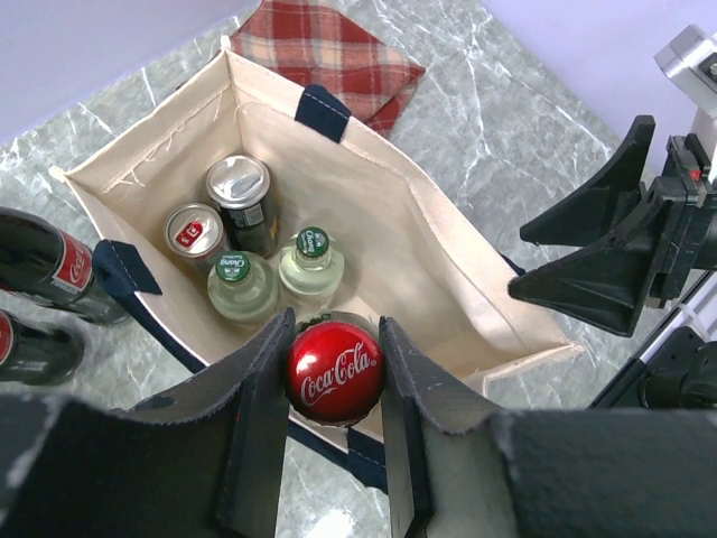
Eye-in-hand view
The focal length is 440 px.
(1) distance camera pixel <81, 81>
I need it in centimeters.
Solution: 54.0
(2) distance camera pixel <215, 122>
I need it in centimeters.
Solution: 33.5
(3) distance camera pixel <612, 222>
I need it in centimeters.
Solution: 33.4
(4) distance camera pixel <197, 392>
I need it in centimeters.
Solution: 7.7
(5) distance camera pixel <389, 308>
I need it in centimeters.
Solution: 49.6
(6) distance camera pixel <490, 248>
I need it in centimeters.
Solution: 30.1
